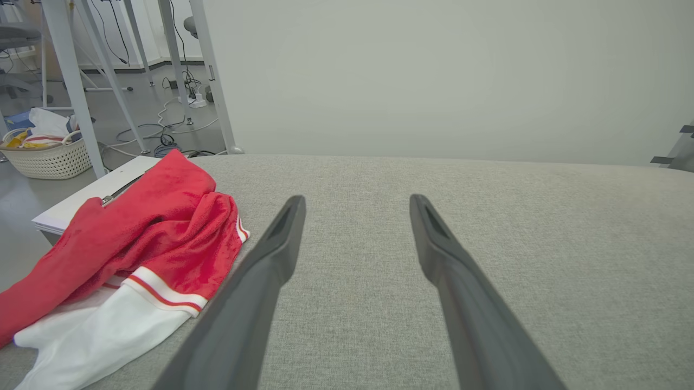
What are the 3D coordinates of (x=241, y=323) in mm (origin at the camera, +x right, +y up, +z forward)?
(-24, -32, 61)

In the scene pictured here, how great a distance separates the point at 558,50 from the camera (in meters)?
0.53

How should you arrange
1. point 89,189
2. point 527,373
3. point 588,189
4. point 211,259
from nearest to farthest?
point 527,373, point 211,259, point 588,189, point 89,189

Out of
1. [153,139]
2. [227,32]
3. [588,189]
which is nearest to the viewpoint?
[588,189]

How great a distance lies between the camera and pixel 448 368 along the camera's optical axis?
18.9 cm

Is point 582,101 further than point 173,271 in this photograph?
Yes

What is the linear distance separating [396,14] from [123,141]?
1.42 meters

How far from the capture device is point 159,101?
1824 millimetres

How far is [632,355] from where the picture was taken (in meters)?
0.19

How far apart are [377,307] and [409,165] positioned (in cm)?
26.1

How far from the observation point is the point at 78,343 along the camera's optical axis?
0.17m

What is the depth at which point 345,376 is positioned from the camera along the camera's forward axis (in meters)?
0.18

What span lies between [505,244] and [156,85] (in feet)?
8.74

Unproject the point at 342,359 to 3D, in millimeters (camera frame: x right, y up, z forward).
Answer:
(-2, -129, 193)

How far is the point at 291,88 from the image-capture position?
2.034 ft

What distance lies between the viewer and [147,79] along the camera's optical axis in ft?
7.14

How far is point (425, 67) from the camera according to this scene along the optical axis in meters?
0.57

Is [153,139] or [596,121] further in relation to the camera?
[153,139]

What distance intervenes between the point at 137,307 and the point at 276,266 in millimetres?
193

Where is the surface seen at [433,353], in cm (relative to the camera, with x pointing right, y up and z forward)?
(6.6, -12.7, 19.6)

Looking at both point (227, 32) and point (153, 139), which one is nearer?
point (227, 32)

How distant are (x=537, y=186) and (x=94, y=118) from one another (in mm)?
2188

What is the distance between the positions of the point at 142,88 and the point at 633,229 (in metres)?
2.77
